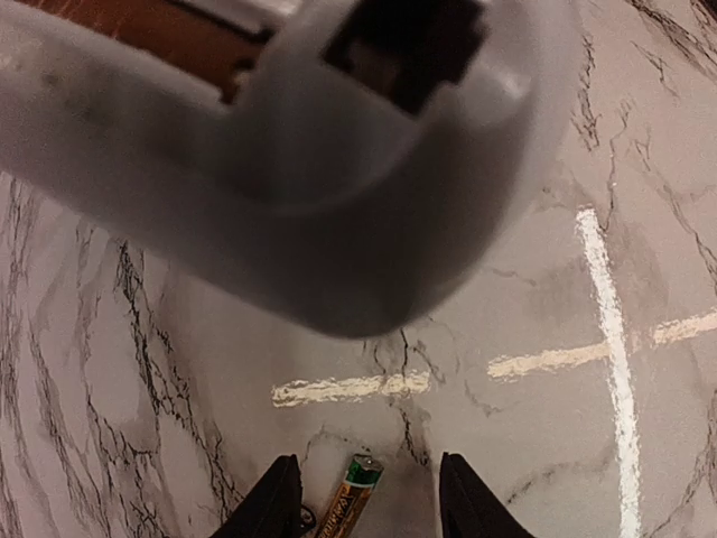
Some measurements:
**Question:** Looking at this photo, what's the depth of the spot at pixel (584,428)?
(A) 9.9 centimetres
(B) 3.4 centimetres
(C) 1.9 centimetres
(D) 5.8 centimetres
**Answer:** A

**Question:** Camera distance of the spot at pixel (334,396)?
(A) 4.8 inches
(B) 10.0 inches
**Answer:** A

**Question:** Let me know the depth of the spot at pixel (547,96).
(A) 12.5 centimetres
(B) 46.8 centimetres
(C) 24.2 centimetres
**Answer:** A

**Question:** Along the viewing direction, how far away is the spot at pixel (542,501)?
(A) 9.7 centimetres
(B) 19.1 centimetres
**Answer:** A

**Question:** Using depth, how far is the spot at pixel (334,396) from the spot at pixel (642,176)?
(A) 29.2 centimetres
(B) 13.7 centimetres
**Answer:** B

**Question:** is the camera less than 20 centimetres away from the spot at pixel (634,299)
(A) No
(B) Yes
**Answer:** B

